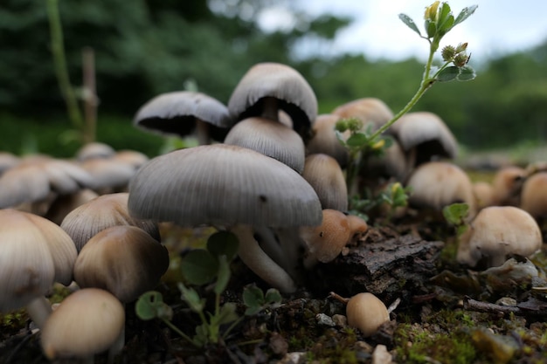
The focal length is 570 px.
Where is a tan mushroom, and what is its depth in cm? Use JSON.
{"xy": [499, 236], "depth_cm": 12.4}
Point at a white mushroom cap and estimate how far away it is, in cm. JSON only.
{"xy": [103, 218], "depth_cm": 11.2}
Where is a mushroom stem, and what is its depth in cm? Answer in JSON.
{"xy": [261, 261], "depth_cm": 11.8}
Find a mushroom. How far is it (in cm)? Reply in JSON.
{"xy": [226, 198], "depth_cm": 9.4}
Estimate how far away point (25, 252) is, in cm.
9.5
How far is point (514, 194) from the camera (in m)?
0.17
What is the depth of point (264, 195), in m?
0.10
